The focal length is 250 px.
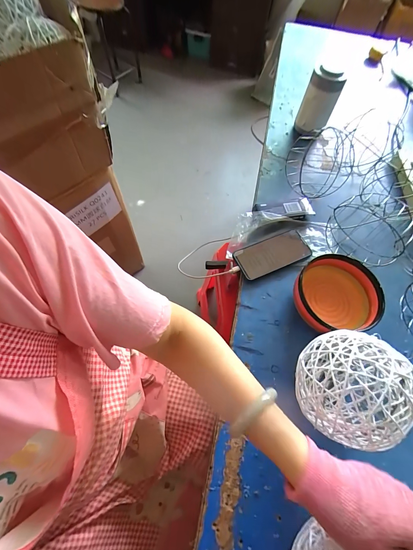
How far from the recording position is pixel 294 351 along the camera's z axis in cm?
45.9

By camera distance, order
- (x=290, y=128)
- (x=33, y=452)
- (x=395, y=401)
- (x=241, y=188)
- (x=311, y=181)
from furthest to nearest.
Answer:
(x=241, y=188) > (x=290, y=128) > (x=311, y=181) > (x=395, y=401) > (x=33, y=452)

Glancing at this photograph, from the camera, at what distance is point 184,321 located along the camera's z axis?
0.32 m

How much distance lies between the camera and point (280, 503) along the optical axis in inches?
14.26

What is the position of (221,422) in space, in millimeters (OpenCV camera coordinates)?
(23, 236, 403)

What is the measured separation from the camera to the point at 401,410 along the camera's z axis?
0.30 metres

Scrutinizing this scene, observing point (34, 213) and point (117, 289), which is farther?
point (117, 289)

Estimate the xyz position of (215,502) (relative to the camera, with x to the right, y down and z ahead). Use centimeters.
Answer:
(1.3, 32.5, 36.0)

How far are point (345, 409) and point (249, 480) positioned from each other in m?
0.18

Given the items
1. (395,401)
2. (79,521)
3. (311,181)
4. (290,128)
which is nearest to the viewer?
(395,401)

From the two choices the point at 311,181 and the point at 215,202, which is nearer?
the point at 311,181

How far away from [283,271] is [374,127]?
0.55 metres

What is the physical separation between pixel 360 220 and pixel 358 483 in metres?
0.53

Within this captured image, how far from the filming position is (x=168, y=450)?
19.10 inches

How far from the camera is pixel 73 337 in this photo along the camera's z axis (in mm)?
239

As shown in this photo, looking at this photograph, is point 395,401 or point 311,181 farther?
point 311,181

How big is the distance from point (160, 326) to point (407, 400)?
0.31m

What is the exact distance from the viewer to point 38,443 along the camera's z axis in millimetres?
210

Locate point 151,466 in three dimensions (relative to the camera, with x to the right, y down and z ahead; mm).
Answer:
(-110, 385, 505)

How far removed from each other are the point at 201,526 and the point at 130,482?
21.0 centimetres

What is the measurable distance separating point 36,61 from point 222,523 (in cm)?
83.9

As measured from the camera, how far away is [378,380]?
0.30 meters

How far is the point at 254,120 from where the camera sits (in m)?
2.16
